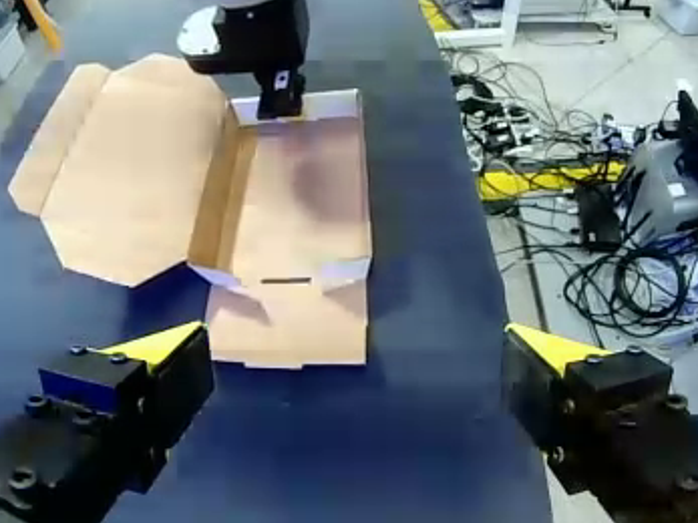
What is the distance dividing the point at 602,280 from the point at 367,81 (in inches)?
34.23

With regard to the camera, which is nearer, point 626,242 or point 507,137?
point 626,242

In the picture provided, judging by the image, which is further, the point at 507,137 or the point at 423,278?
the point at 507,137

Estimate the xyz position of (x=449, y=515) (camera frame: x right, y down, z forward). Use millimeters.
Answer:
(70, 191, 266)

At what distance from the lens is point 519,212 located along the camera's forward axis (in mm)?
1129

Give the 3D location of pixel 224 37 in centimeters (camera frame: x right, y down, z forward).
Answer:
(-9.8, -16.9, 28.4)

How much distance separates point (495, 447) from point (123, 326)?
330 mm

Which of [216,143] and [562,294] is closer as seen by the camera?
[216,143]

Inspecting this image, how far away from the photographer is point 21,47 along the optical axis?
6.807ft

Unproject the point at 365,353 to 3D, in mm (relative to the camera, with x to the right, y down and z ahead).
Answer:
(12, 72, 327)

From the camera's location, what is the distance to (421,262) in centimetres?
35.8

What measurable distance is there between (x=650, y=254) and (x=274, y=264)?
1080 millimetres

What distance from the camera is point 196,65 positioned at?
314mm

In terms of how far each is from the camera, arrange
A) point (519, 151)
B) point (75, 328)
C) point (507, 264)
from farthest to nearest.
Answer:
1. point (519, 151)
2. point (507, 264)
3. point (75, 328)

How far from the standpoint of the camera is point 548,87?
4.782ft

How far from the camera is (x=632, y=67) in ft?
4.877

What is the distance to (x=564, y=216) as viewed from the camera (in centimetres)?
108.7

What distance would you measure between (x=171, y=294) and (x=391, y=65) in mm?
359

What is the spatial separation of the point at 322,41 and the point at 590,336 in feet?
2.987

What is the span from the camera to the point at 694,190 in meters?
0.818

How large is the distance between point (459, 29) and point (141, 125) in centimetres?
170.0

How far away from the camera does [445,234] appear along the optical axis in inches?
14.47

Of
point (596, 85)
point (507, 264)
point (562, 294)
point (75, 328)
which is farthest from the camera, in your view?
point (596, 85)
